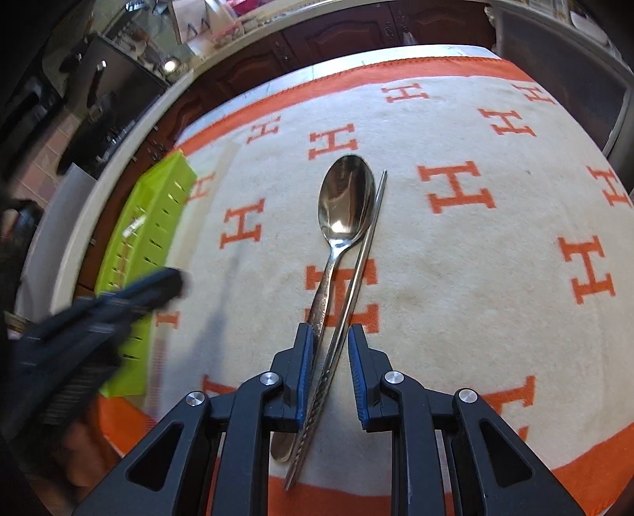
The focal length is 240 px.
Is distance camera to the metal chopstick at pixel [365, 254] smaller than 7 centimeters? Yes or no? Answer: no
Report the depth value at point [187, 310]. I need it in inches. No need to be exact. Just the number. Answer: 7
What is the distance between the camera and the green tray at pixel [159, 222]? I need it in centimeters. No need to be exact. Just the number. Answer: 22
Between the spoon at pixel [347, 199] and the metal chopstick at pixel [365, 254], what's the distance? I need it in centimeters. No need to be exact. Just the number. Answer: 4
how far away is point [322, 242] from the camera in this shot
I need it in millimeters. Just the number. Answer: 164
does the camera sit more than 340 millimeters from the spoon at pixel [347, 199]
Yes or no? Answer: no
